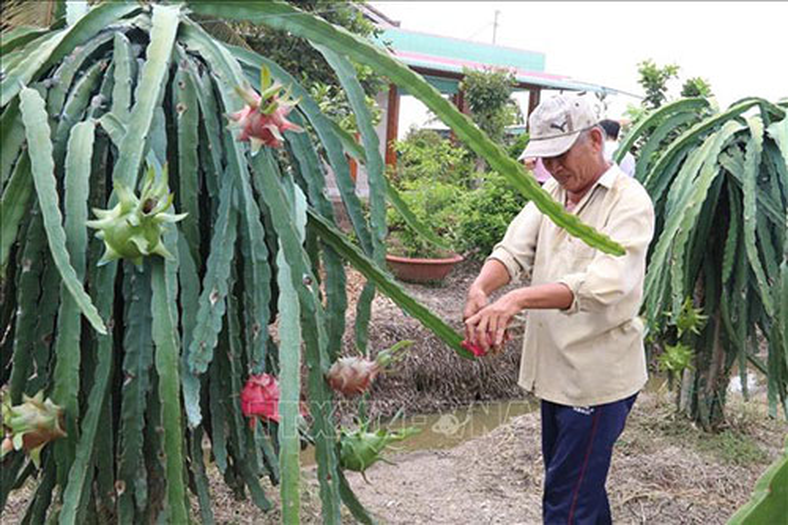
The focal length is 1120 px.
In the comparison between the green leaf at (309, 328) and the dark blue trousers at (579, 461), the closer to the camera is the green leaf.
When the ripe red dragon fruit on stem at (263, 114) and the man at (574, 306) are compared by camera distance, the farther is the man.
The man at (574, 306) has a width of 0.48 m.
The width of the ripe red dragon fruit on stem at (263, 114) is 0.15 m.
